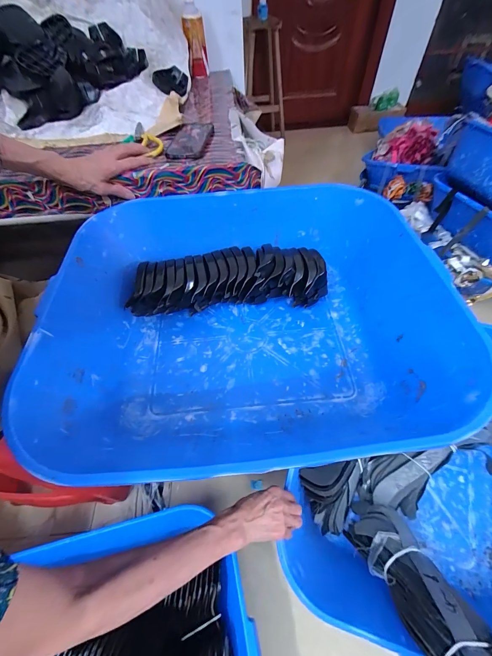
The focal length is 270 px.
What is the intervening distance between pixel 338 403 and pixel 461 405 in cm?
18.2

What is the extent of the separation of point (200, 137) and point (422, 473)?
894mm

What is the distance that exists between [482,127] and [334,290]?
1161mm

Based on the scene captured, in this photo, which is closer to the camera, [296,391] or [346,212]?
[296,391]

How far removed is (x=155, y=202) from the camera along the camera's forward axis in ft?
1.895

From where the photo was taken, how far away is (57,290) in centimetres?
43.4

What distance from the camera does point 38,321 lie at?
38.4 cm

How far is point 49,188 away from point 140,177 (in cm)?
18.8

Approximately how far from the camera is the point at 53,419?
347mm

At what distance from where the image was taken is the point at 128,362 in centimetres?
51.6

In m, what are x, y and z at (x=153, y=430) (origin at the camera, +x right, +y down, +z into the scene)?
(-0.153, 0.169, 0.445)

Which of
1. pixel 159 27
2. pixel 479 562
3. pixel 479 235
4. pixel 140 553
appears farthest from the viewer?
pixel 479 235

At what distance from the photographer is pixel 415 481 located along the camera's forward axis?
0.574m

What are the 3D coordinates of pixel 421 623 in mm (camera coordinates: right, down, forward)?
(265, 446, 406)

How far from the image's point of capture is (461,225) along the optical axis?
3.841 feet

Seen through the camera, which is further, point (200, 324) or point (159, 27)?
point (159, 27)

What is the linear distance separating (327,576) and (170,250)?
71.9 cm

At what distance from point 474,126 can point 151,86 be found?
1303 millimetres

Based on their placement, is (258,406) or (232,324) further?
(232,324)

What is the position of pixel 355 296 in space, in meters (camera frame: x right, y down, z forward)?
(0.234, -0.067, 0.573)

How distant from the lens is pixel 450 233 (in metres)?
1.213

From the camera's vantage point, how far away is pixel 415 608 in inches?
16.49

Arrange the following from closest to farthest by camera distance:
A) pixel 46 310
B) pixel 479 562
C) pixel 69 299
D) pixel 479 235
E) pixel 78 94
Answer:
pixel 46 310 < pixel 69 299 < pixel 479 562 < pixel 78 94 < pixel 479 235
